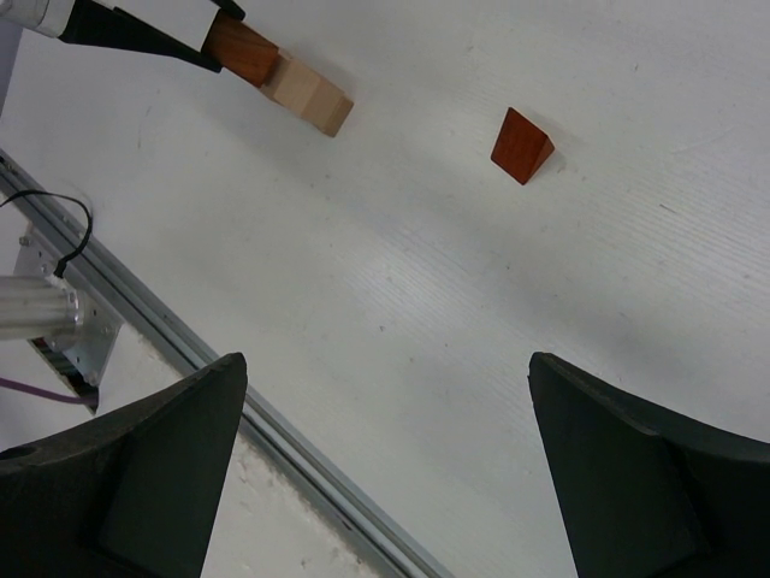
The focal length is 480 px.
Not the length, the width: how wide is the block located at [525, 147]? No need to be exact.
Approx. 0.03 m.
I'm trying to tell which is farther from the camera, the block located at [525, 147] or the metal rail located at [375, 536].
The metal rail.
